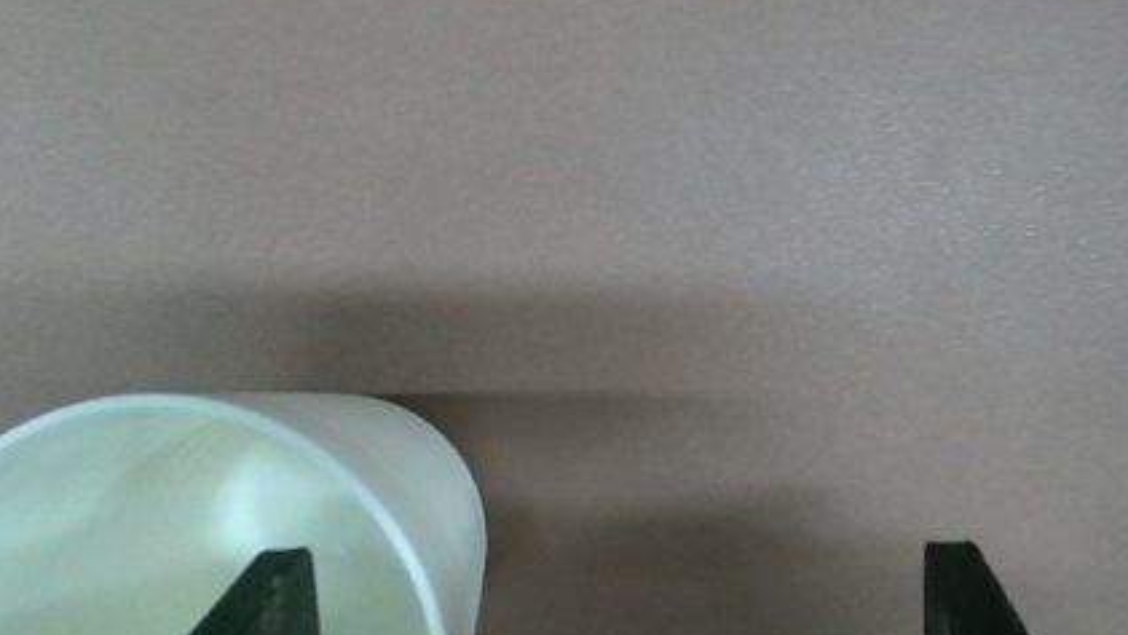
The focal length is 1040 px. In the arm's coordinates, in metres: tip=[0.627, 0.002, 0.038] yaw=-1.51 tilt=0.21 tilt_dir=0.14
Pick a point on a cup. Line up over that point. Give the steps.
Cup: pixel (60, 561)
Spot straight below the gripper: (637, 502)
Offset right in the image: about -0.087 m
Offset up in the image: about 0.002 m
Image right, in the arm's axes = (cos(yaw), sin(yaw)) = (cos(-1.51), sin(-1.51)) = (0.061, -0.998)
Image up, in the arm's axes = (-sin(yaw), cos(yaw)) = (0.998, 0.061)
Move = offset right * image right + offset up * image up = -0.087 * (0.061, -0.998) + 0.002 * (0.998, 0.061) = (-0.003, 0.087) m
Goal = tip + move = (0.627, 0.002) + (-0.003, 0.087) = (0.624, 0.089) m
Length of the move = sqrt((-0.003)^2 + 0.087^2) = 0.087 m
Lined up to begin with (within 0.02 m)? 0.087 >= 0.02, so no
